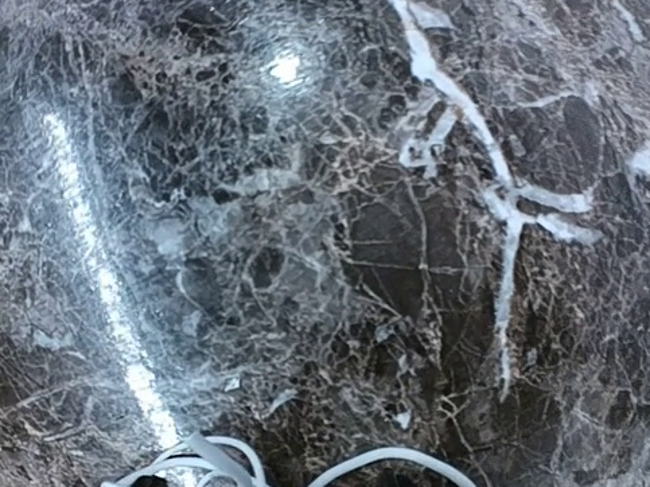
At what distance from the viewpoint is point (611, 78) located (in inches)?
4.48

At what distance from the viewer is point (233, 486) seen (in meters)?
0.11

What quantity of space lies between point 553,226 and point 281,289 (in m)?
0.07

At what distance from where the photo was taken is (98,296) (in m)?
0.12

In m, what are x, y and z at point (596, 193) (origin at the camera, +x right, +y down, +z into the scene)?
(0.074, -0.014, 0.111)

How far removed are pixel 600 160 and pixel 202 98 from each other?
4.43 inches

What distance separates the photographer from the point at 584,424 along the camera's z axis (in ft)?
0.34

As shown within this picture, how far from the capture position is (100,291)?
11.9 cm

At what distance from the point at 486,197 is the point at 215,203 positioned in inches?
2.76

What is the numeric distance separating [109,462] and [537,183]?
14.2cm

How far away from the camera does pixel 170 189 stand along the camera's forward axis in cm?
12.0

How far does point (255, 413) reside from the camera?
112 millimetres

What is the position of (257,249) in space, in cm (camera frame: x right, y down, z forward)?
(-1.7, 0.2, 11.6)

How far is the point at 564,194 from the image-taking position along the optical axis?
4.40 inches

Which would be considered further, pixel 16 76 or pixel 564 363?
pixel 16 76

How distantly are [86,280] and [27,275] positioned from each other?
0.077 feet

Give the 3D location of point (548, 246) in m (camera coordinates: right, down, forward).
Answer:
(0.058, 0.000, 0.111)

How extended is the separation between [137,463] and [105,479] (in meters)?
0.01

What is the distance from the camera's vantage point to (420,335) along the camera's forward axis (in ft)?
0.36
